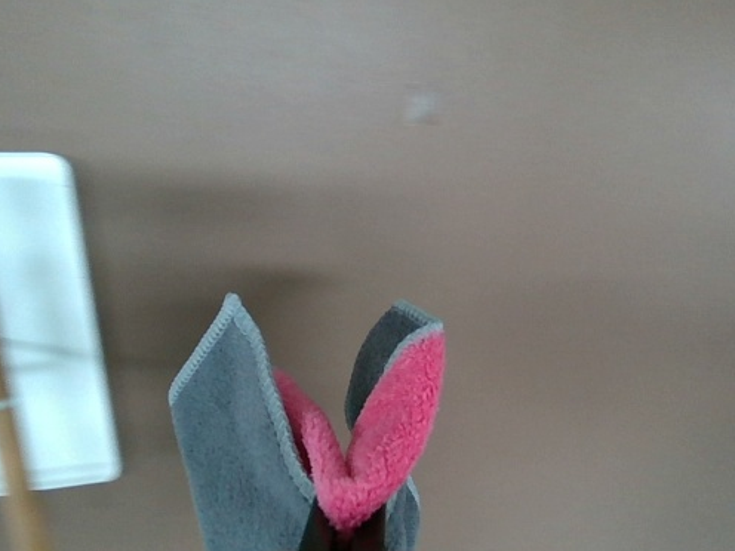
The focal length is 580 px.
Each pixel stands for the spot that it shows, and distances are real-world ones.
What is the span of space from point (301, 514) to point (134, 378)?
0.960ft

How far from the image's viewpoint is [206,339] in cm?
20.0

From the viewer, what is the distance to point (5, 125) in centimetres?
35.4

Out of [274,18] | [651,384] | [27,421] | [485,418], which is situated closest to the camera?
[274,18]

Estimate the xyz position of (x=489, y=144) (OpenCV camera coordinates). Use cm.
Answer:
(9.1, -9.7, 43.1)

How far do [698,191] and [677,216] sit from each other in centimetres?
2.7

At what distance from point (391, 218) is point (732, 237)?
324mm

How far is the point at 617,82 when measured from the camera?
0.44 meters

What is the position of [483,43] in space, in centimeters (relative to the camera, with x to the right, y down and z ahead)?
(8.2, -16.2, 40.9)

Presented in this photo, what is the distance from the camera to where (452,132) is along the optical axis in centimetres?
42.1

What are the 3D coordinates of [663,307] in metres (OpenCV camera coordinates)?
(0.270, 0.029, 0.514)

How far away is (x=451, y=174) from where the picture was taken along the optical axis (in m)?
0.43

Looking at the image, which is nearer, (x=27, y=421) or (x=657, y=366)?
(x=27, y=421)

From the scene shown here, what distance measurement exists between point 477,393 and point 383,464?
14.42 inches

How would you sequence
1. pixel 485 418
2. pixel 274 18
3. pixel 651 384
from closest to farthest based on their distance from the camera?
1. pixel 274 18
2. pixel 485 418
3. pixel 651 384

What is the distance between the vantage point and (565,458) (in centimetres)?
53.7

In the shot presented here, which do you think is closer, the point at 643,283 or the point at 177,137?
the point at 177,137

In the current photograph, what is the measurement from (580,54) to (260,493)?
0.39 m

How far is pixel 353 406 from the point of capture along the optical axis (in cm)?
19.4

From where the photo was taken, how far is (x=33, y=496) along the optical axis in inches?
12.58

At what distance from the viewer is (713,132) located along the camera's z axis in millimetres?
475

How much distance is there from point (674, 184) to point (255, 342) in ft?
1.41

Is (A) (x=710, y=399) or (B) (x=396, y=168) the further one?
(A) (x=710, y=399)
